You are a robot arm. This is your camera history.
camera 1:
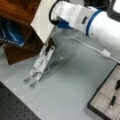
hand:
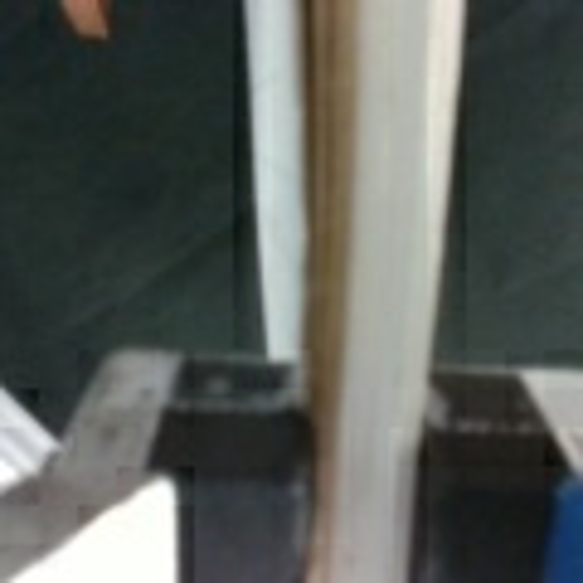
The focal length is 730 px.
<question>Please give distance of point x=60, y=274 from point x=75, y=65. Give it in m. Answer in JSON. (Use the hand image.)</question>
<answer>{"answer_m": 0.187}</answer>
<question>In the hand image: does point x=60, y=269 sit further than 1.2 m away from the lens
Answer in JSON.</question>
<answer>{"answer": false}</answer>
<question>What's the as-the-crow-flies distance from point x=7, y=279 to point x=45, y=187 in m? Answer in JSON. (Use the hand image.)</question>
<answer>{"answer_m": 0.104}</answer>
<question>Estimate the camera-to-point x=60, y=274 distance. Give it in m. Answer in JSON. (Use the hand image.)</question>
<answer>{"answer_m": 0.675}</answer>
